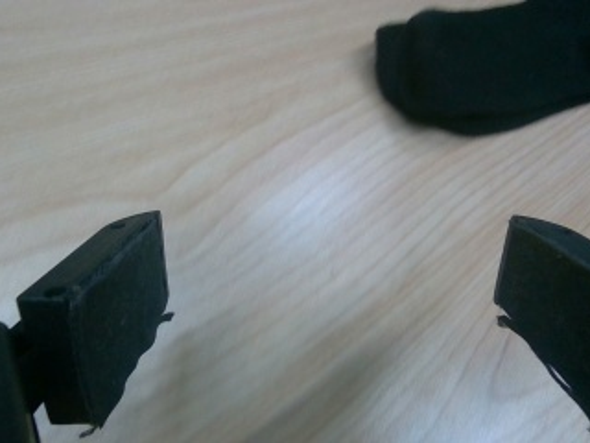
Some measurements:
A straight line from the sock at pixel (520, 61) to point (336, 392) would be eight inches long.
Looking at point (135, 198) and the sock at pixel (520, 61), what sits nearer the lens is point (135, 198).
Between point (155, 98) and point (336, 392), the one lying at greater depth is point (155, 98).
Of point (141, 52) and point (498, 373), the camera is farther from point (141, 52).
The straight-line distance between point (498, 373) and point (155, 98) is six inches.
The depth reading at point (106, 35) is seven inches.
